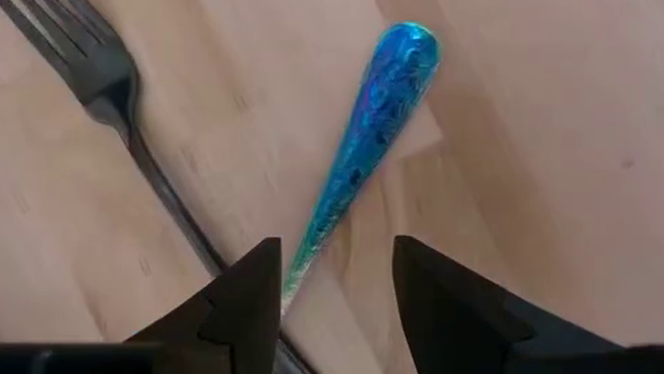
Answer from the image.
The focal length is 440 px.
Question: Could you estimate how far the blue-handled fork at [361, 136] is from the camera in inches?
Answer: 4.7

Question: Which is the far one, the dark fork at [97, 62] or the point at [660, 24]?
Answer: dark fork at [97, 62]

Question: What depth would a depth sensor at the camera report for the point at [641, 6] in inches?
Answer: 4.1

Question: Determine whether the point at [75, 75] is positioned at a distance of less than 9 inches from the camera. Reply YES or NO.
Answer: YES.

